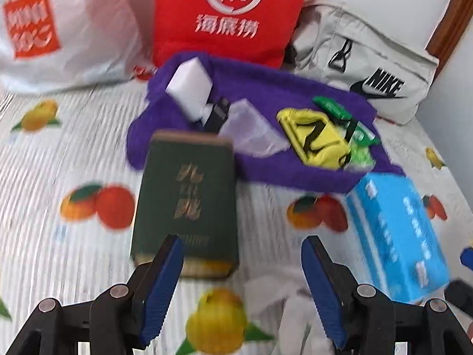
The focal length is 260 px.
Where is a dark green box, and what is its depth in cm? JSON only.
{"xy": [186, 202], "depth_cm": 19.2}
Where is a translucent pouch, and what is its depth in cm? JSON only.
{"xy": [253, 131], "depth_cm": 33.6}
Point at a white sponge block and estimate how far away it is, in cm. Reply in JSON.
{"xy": [189, 89], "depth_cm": 30.3}
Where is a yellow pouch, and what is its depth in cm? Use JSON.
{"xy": [313, 139], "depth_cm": 33.4}
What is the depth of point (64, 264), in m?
0.187
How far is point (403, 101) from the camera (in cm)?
45.2
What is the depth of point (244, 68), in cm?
39.8
